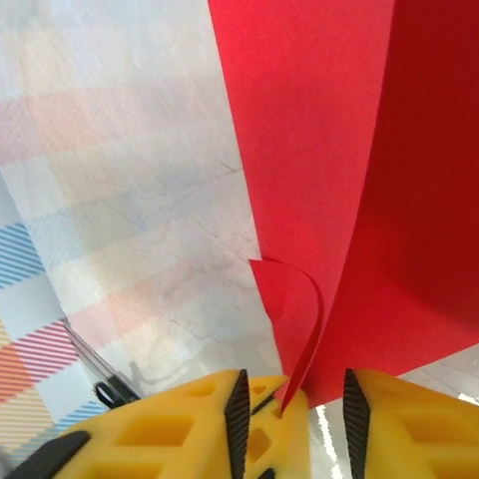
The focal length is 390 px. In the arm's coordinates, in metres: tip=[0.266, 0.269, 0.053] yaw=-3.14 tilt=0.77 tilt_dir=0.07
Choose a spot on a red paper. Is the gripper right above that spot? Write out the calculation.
Red paper: pixel (415, 264)
Spot straight below the gripper: (389, 309)
Offset right in the image ≈ 0.006 m
Offset up in the image ≈ 0.019 m
Image right, in the arm's axes = (cos(yaw), sin(yaw)) = (cos(-3.14), sin(-3.14)) = (-1.000, -0.002)
Image up, in the arm's axes = (-sin(yaw), cos(yaw)) = (0.002, -1.000)
Move = offset right × image right + offset up × image up = 0.006 × (-1.000, -0.002) + 0.019 × (0.002, -1.000) = (-0.006, -0.019) m
Goal = tip + move = (0.266, 0.269) + (-0.006, -0.019) = (0.260, 0.250) m
Distance to move = √((-0.006)² + (-0.019)²) = 0.01992 m
Lined up (within 0.02 m)? 0.01992 < 0.02, so yes
